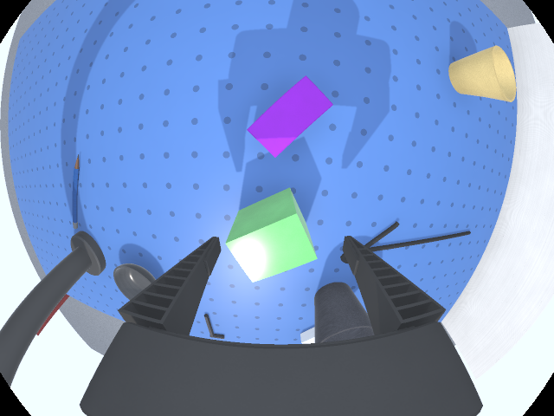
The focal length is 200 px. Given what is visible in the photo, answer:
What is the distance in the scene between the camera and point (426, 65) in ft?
0.521

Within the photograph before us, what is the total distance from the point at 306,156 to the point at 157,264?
265mm

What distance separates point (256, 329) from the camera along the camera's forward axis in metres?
0.319

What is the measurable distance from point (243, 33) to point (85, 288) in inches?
23.64

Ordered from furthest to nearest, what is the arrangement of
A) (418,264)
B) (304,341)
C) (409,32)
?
1. (304,341)
2. (418,264)
3. (409,32)

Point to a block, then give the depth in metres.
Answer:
(271,237), 0.162 metres

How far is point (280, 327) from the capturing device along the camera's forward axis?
1.036 feet

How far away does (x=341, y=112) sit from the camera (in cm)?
18.9

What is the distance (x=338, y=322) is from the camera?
0.652 ft

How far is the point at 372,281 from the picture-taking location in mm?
106

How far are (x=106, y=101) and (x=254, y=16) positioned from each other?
0.214m

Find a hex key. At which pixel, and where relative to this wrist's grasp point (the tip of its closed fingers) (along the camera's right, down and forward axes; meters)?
[211, 329], offset (-0.126, 0.197, 0.149)

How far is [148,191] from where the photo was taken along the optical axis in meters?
0.219

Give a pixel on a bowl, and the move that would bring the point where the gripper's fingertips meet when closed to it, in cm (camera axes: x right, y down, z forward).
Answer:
(132, 279), offset (-25.7, 9.4, 10.6)

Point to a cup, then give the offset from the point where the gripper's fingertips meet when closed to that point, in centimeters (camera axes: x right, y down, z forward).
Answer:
(339, 315), offset (7.2, 9.8, 4.6)

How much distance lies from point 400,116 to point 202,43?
0.789 ft

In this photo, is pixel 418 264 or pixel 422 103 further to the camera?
pixel 418 264

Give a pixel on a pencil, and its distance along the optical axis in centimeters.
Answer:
(75, 193), 20.8 centimeters

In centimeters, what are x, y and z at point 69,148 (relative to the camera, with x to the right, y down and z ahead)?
(-33.3, -9.5, 18.7)

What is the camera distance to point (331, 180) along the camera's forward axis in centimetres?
21.8

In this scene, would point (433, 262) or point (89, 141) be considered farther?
point (433, 262)

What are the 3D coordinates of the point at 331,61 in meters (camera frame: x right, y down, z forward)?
(0.057, -0.155, 0.168)
